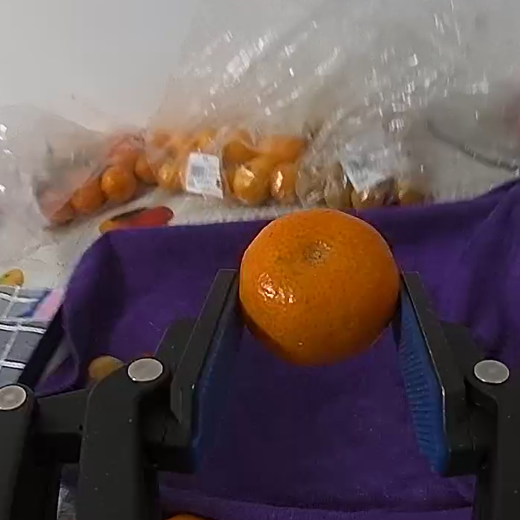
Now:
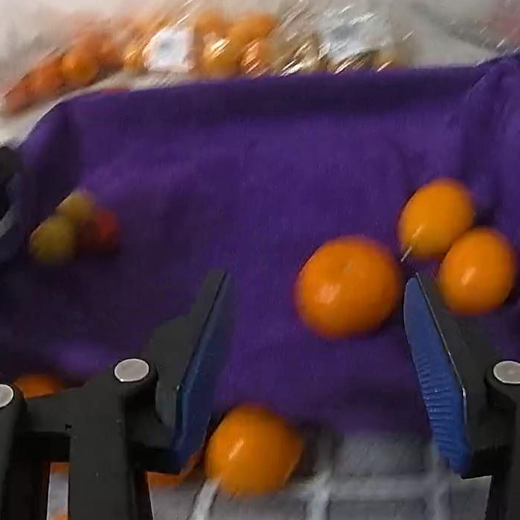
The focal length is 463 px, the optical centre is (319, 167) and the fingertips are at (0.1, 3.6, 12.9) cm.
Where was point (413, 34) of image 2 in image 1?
[428, 162]
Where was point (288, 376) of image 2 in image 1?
[311, 513]
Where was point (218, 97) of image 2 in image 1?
[251, 233]
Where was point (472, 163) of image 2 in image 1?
[481, 298]
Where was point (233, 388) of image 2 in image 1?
out of view
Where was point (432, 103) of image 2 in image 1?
[447, 234]
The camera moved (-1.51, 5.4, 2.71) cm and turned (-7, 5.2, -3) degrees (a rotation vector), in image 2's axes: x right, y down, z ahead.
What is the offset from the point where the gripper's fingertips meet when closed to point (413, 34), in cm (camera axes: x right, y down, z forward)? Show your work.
In image 1: (428, 162)
Lens distortion: too large to triangulate
Depth by eye: about 33.0 cm
Right of the camera: about 7.0 cm
Down from the camera: about -10.0 cm
From the fingertips = (right, down, depth) - fingertips = (7.0, -10.0, 33.0) - (0.1, 3.6, 12.9) = (6.9, -13.6, 20.1) cm
Would the fingertips close on that exact spot? no
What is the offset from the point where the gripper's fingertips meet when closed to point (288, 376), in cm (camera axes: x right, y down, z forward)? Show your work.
In image 1: (311, 513)
Lens distortion: too large to triangulate
Depth by eye: about 14.1 cm
Right of the camera: about -1.0 cm
Down from the camera: about 6.9 cm
From the fingertips = (right, down, depth) - fingertips = (-1.0, 6.9, 14.1) - (0.1, 3.6, 12.9) = (-1.1, 3.3, 1.2) cm
Would the fingertips close on that exact spot? no
